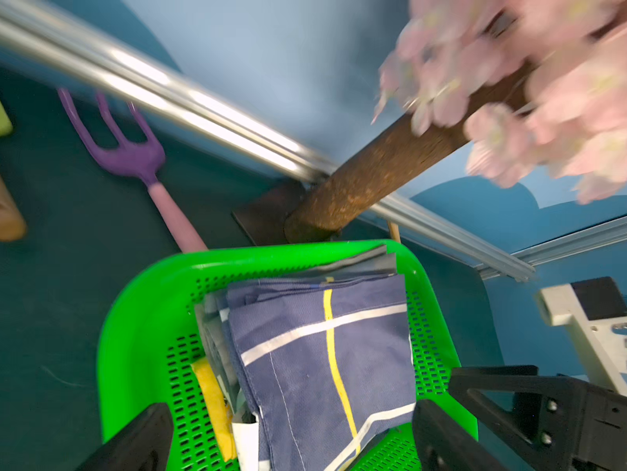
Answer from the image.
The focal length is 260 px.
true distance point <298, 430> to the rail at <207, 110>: 28.8 centimeters.
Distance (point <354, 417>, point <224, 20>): 36.4 centimeters.
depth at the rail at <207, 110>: 26.8 centimeters.
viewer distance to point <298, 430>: 20.0 centimeters.
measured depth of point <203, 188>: 31.1 centimeters.
